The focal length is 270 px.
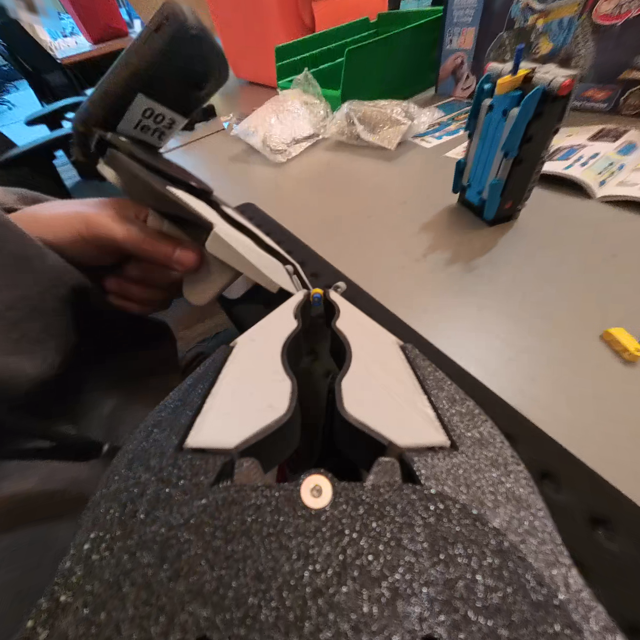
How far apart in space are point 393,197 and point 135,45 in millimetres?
263

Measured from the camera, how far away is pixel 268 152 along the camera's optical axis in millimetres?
435

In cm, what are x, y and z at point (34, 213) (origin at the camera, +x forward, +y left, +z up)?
(16.5, 17.5, 6.5)

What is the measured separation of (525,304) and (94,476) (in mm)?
307

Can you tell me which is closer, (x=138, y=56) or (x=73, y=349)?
(x=138, y=56)

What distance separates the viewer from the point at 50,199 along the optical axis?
208mm

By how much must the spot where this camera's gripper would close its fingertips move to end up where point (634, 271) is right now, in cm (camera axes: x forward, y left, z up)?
(6.2, -25.1, 2.3)

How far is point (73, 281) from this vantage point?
17.0cm

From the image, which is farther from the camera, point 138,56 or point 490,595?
point 138,56

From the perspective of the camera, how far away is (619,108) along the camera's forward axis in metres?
0.362

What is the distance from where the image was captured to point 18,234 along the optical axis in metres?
0.141

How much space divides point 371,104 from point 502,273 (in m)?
0.335

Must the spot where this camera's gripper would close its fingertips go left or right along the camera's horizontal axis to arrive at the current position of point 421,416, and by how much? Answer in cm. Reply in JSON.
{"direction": "right", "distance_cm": 2.7}

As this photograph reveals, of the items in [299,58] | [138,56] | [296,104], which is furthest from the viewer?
[299,58]

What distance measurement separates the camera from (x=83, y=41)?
83.80 inches

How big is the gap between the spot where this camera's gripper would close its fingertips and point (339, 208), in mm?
219

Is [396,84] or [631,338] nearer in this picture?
[631,338]

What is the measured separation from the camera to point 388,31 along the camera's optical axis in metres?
0.592

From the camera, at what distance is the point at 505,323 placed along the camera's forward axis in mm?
203

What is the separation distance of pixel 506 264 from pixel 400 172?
0.670ft

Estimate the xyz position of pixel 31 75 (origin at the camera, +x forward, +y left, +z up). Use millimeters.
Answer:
(2122, 2283, 1932)

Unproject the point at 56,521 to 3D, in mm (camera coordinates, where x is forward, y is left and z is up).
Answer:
(126, 123, -94)

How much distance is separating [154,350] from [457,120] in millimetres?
545

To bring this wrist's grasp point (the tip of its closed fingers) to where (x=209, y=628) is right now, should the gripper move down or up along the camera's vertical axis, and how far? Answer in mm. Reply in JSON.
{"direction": "down", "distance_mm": 58}

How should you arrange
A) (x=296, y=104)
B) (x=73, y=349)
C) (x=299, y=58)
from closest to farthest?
(x=73, y=349) → (x=296, y=104) → (x=299, y=58)

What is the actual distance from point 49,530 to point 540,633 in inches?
7.17

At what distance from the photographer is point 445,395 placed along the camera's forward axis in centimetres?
7.6
